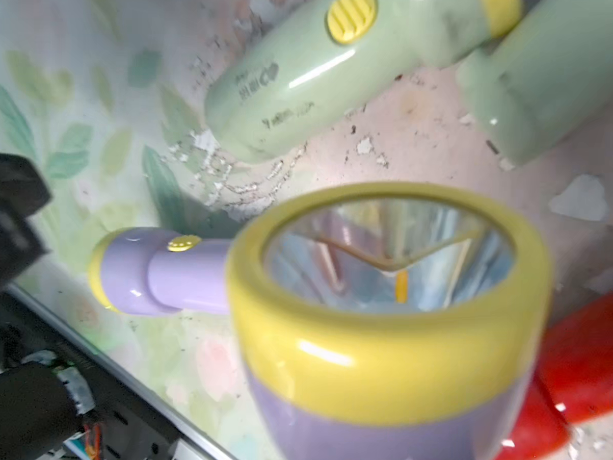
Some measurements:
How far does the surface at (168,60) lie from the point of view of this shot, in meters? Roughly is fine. 0.21
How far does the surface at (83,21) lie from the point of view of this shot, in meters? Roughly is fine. 0.23
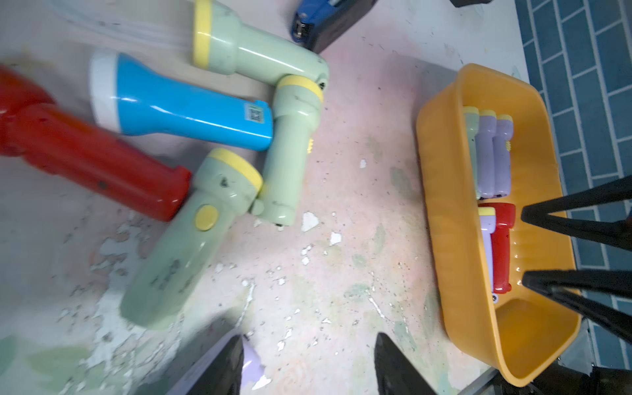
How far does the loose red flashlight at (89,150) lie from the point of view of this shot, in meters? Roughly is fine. 0.13
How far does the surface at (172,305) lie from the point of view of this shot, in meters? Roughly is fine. 0.14
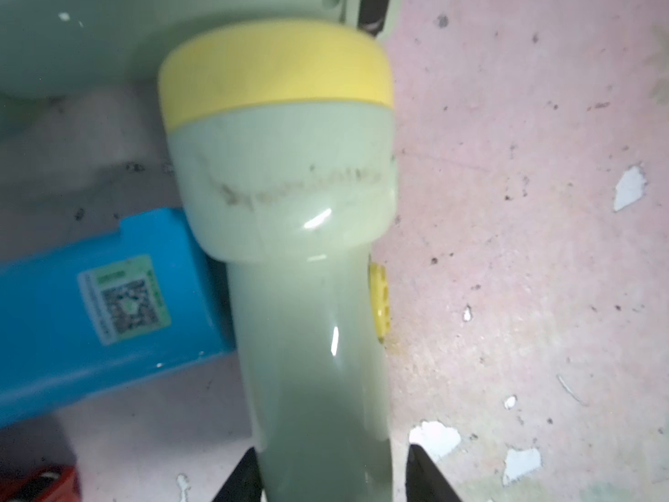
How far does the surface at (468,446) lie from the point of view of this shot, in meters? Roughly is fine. 0.11
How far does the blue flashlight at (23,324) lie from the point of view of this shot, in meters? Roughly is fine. 0.06
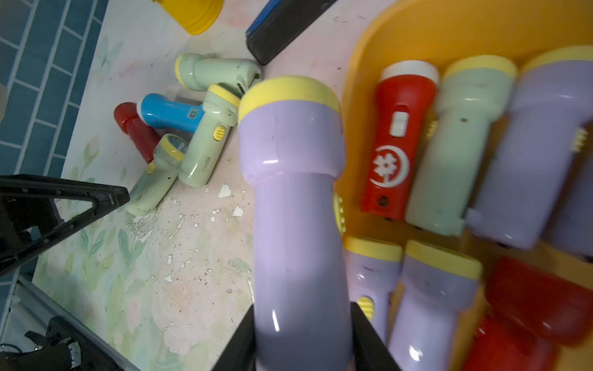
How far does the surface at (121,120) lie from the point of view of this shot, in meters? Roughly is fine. 0.33
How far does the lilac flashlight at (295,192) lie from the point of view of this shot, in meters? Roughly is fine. 0.07
